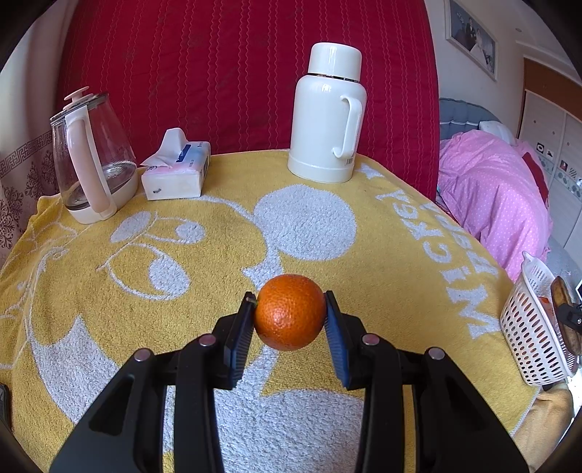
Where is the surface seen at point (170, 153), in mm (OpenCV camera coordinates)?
(-191, -141, 306)

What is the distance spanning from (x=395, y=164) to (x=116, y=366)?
3.454 ft

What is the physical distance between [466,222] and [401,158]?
500 mm

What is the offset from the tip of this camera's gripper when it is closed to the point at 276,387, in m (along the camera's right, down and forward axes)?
(-0.008, 0.069, 0.003)

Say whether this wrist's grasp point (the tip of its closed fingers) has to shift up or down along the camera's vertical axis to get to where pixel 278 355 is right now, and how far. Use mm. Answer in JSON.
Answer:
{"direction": "down", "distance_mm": 52}

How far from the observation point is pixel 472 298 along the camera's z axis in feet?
0.640

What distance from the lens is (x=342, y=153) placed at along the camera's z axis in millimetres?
311

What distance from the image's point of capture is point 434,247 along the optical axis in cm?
25.9

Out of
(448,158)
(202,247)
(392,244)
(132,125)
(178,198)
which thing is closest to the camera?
(202,247)

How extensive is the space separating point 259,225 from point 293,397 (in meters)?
0.189

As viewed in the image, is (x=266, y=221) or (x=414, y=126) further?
(x=414, y=126)

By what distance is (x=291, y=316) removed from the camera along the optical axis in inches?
3.74

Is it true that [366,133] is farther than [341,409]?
Yes

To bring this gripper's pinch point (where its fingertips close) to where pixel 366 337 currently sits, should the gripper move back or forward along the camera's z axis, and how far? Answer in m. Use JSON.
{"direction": "back", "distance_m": 0.052}

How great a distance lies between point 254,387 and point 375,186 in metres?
0.370

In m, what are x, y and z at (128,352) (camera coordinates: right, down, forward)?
(-0.131, 0.092, 0.131)

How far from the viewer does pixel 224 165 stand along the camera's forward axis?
0.385 metres

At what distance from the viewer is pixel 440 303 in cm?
19.2

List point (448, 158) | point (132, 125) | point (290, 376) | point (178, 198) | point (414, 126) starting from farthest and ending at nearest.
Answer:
point (448, 158), point (414, 126), point (132, 125), point (178, 198), point (290, 376)

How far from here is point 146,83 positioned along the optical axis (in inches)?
18.78

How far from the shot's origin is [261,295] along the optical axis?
0.105 metres

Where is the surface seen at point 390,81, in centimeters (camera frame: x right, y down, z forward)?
(43.4, -67.7, 70.5)

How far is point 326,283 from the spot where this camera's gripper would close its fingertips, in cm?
8.7

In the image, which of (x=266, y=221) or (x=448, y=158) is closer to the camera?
(x=266, y=221)

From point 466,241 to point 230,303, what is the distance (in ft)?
1.180

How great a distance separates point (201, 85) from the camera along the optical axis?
54.9 cm

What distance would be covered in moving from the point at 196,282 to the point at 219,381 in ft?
0.475
